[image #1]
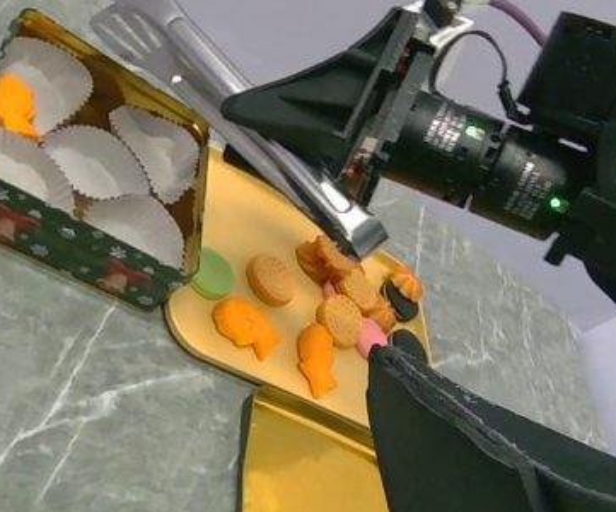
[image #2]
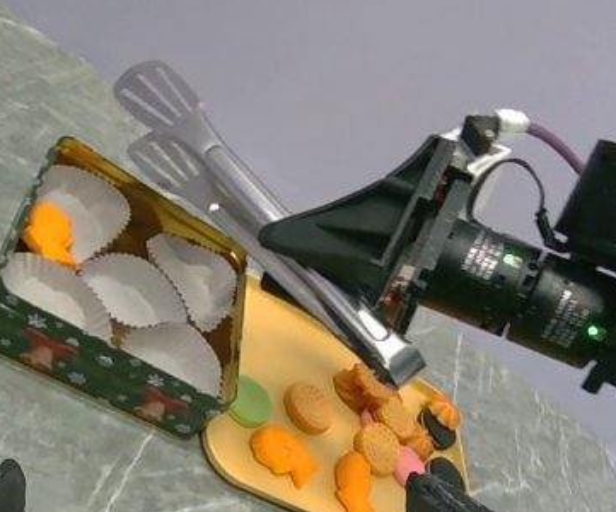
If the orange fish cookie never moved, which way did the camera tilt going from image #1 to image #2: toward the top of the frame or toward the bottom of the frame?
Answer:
toward the top of the frame
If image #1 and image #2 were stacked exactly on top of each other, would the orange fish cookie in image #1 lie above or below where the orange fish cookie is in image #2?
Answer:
above
